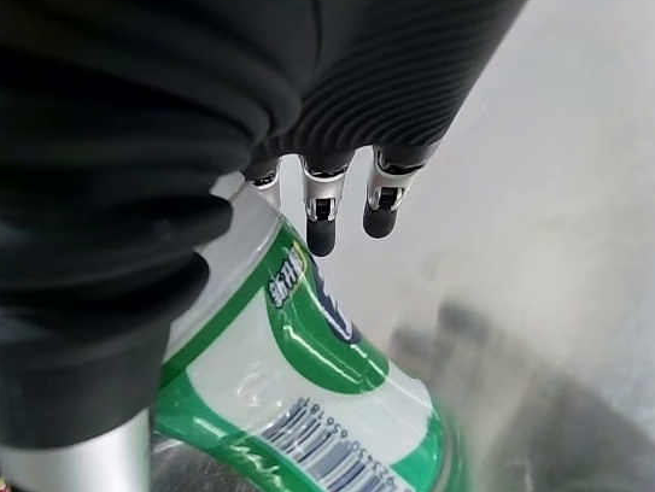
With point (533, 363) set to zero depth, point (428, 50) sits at -0.077 m.
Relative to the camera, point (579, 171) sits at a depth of 0.203 m.
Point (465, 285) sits 0.199 m from the camera.
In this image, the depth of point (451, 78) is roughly 0.074 m.
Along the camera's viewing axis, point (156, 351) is 0.064 m out.
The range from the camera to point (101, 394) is 0.057 m.
